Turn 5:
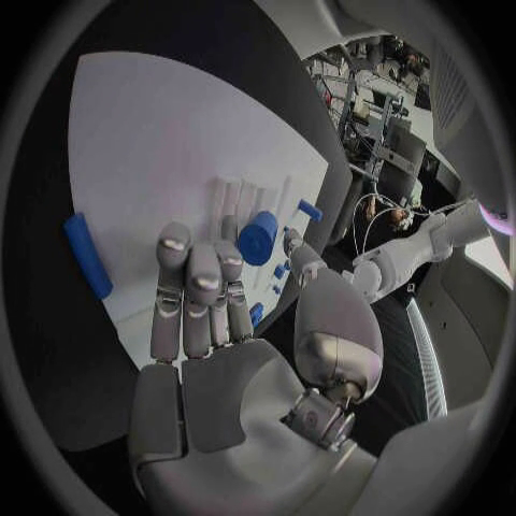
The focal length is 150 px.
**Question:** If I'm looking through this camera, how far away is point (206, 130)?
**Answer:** 9.4 cm

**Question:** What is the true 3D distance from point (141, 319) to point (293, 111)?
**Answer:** 26.2 cm

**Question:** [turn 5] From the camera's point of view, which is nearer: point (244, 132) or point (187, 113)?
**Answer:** point (187, 113)

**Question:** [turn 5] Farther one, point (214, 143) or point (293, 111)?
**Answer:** point (293, 111)

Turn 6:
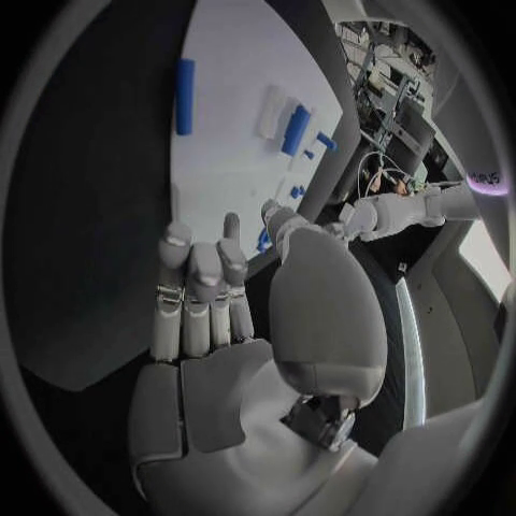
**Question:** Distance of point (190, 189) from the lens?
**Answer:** 15.0 cm

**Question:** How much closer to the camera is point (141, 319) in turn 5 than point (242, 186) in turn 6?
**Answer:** 9.2 cm

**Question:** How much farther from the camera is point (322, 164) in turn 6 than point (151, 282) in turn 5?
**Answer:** 25.7 cm

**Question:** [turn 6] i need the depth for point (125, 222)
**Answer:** 11.2 cm

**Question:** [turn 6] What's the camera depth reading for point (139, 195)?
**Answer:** 11.1 cm

